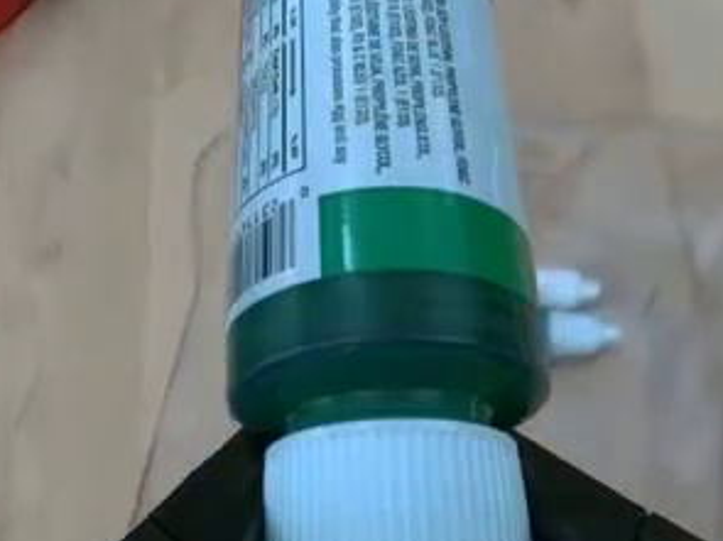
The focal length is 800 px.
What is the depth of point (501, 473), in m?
0.078
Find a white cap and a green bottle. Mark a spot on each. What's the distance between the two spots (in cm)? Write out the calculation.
White cap: pixel (393, 490), depth ≈ 7.4 cm
Green bottle: pixel (383, 302), depth ≈ 7.9 cm
Gap across the image ≈ 1.8 cm
Depth gap = 7.9 - 7.4 = 0.5 cm
Total distance = √(gap across the image² + depth gap²) = √(1.8² + 0.5²) = 1.9 cm
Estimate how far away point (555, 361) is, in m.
0.309
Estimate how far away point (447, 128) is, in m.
0.088
